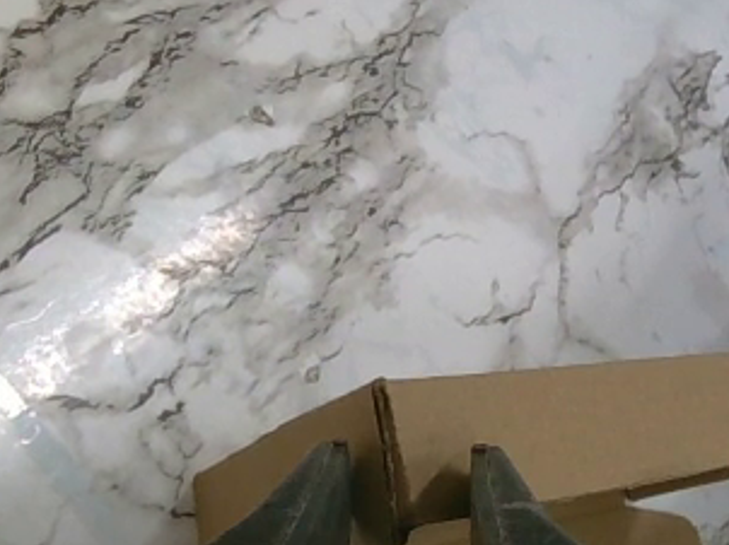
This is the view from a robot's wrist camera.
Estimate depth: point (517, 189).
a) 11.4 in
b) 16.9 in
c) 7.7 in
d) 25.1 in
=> a)
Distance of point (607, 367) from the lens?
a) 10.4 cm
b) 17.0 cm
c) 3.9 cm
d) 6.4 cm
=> b)
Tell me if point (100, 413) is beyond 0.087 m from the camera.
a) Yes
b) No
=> a)
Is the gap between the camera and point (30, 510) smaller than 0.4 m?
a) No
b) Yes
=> b)
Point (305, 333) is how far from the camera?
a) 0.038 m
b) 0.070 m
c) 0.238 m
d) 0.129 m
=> c)
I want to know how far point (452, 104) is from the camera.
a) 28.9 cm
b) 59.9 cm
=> a)
